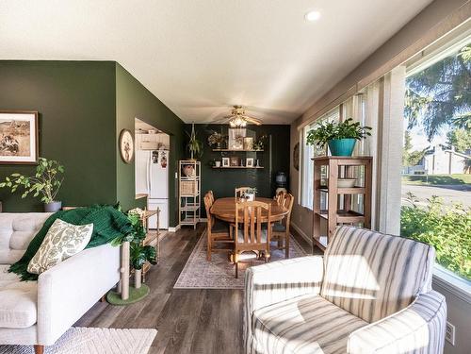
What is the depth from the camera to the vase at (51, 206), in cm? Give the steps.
Edge pixels: (44, 206), (61, 206)
True span across the line of sight ≈ 18.2 cm
Span in the image = 61 - 44 = 17 px
Focal length ≈ 240 px
Distance from the camera = focal length * true span / span in the image = 240 * 18.2 / 17 = 256.9 cm
